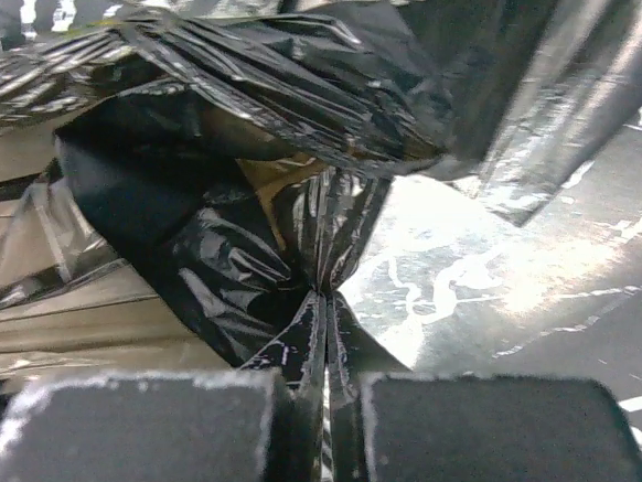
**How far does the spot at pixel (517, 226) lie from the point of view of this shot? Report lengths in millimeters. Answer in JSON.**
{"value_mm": 230}

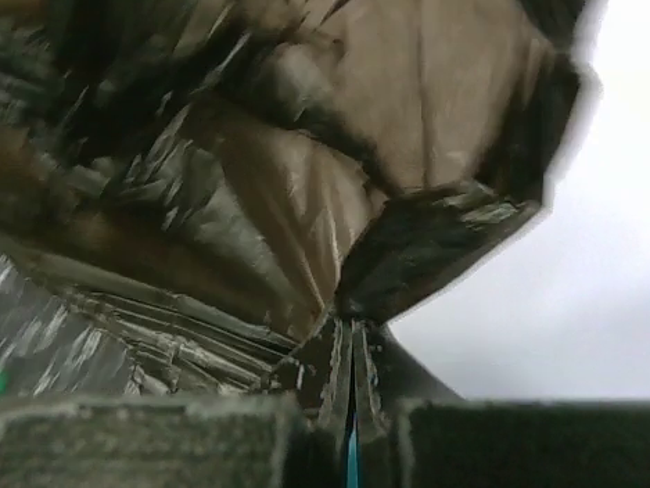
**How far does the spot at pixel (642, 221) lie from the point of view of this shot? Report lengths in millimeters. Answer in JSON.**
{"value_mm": 439}

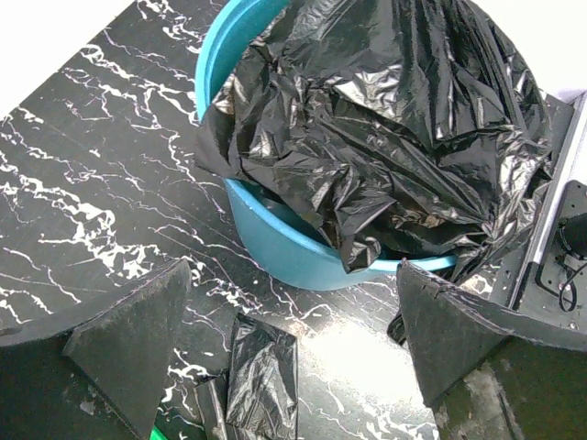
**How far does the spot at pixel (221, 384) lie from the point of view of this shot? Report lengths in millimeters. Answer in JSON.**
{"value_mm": 407}

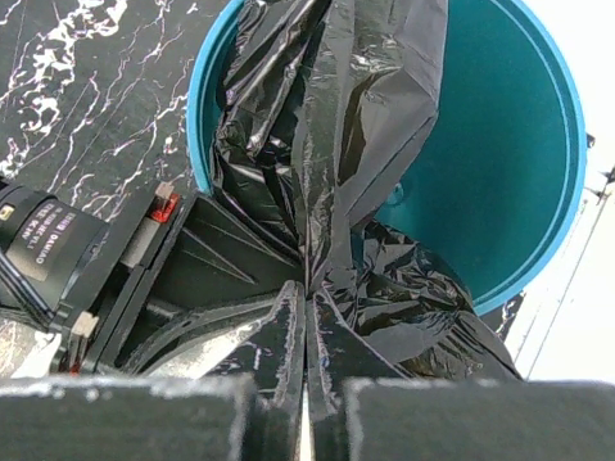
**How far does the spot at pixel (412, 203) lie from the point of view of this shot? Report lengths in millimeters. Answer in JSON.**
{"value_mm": 548}

